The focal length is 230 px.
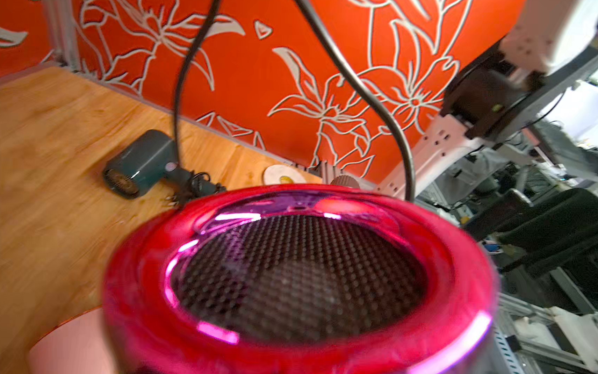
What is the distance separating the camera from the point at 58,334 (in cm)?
22.0

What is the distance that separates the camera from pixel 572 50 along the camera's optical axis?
0.821ft

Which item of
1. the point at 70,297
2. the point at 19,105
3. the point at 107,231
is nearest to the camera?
the point at 70,297

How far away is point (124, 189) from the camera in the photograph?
39.4cm

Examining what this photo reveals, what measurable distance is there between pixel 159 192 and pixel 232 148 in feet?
0.73

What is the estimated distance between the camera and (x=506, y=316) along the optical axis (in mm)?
674

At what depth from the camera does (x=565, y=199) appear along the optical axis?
183.9 centimetres

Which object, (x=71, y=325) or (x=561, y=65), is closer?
(x=71, y=325)

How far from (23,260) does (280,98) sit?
0.56 metres

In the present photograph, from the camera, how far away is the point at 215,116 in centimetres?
68.7

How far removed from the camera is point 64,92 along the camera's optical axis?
49.7 cm

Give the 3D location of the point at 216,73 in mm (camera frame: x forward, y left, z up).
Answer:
(612, 218, 280)

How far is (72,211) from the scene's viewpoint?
357 mm

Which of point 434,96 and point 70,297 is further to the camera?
point 434,96

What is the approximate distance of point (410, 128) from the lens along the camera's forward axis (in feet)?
2.25

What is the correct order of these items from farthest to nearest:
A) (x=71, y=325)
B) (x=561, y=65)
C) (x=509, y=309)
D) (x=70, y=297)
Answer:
(x=509, y=309) → (x=70, y=297) → (x=561, y=65) → (x=71, y=325)

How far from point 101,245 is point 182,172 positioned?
0.512 ft

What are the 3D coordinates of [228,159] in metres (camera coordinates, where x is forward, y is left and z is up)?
(0.581, 0.176, 0.065)

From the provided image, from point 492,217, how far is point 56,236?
0.98 m

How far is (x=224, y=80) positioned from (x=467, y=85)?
1.780 feet

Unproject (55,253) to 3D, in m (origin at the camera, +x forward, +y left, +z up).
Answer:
(0.316, 0.330, -0.085)

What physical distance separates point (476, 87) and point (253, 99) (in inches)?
20.08

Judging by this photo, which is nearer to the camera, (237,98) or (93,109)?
(93,109)
